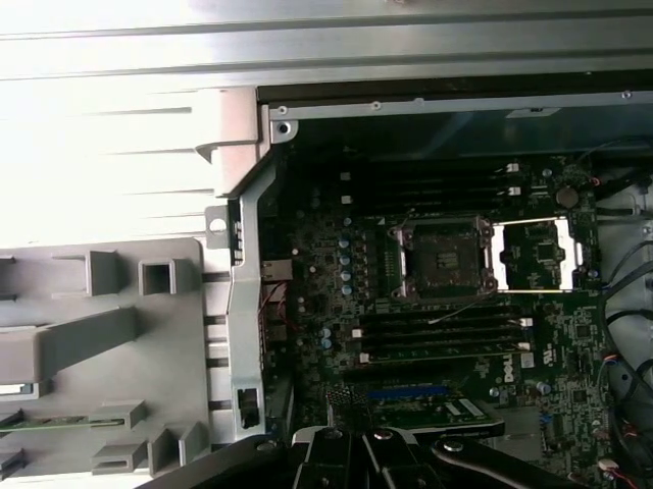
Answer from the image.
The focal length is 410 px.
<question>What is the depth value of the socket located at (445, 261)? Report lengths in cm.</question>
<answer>36.2 cm</answer>
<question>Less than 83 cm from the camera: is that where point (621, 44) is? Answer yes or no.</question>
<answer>Yes</answer>
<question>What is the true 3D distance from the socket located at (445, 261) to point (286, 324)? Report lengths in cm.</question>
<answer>15.1 cm</answer>
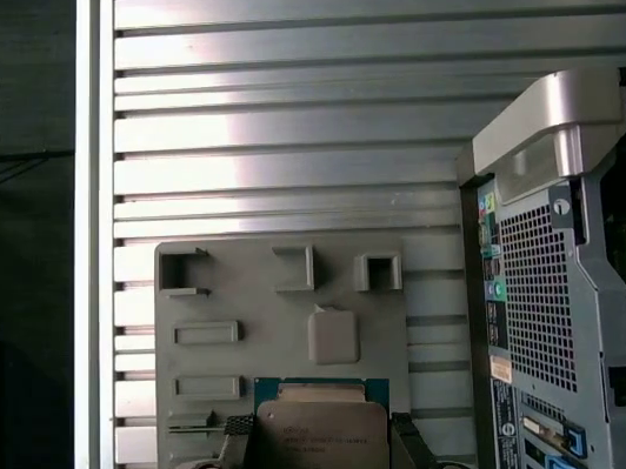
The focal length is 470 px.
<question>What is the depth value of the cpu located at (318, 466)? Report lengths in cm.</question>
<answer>14.7 cm</answer>
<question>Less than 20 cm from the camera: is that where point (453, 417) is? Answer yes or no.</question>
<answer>No</answer>
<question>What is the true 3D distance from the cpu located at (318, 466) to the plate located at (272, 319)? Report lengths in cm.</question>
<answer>25.8 cm</answer>
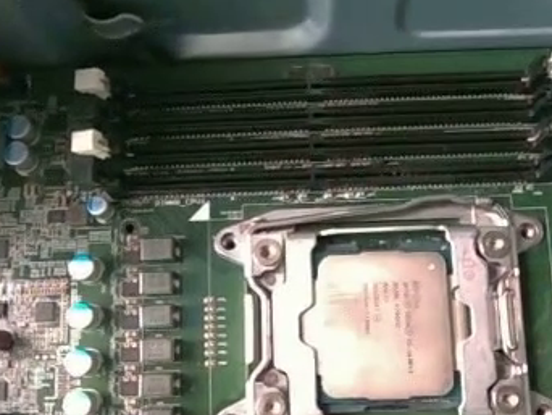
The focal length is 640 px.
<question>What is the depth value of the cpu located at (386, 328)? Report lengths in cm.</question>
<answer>18.6 cm</answer>
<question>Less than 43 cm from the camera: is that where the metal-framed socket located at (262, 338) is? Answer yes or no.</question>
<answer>Yes</answer>
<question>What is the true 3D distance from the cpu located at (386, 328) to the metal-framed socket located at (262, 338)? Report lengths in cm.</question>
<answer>3.7 cm</answer>
